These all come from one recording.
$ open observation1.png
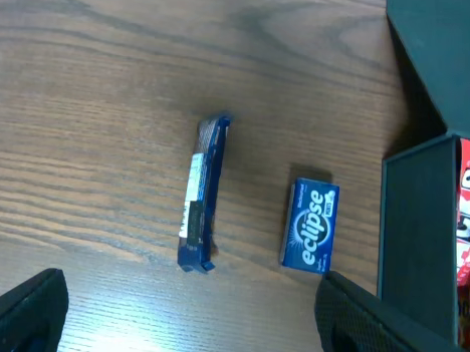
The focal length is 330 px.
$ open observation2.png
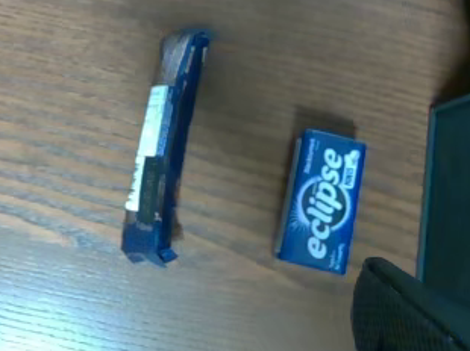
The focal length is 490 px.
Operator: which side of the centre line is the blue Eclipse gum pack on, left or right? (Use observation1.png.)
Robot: right
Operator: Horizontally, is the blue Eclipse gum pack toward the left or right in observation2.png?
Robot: right
